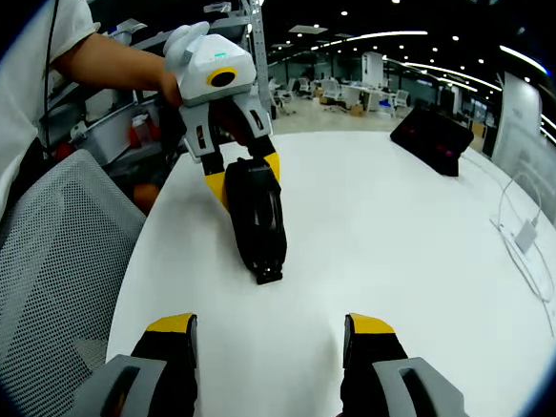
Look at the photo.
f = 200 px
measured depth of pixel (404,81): 150.2 in
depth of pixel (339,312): 5.7 in
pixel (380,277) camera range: 6.7 in
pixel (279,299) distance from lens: 6.3 in
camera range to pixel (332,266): 7.2 in
